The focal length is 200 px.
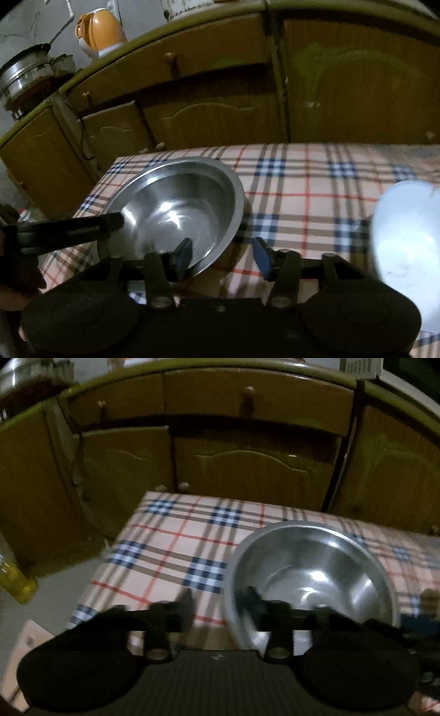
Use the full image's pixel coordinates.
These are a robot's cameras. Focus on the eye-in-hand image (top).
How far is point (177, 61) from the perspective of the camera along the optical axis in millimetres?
350

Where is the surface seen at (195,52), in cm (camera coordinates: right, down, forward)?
(-4.8, -27.3, 32.7)

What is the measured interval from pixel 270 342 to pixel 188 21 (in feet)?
1.508

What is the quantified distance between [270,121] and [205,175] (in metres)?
0.263

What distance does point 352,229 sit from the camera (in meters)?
0.173

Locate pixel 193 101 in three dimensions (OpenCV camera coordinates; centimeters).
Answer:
(-6.4, -21.3, 43.7)

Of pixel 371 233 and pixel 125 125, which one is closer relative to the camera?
pixel 371 233

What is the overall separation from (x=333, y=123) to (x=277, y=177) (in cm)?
22.5

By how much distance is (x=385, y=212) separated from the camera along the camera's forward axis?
0.117 m

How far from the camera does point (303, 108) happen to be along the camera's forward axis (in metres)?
0.362

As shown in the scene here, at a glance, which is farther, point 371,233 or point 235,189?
point 235,189

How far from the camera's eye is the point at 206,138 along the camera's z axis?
500mm

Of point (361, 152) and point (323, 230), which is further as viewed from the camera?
point (361, 152)

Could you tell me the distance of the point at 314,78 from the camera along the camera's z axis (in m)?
0.309

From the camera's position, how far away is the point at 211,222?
207 millimetres

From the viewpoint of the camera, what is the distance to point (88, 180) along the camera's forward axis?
77.8 cm
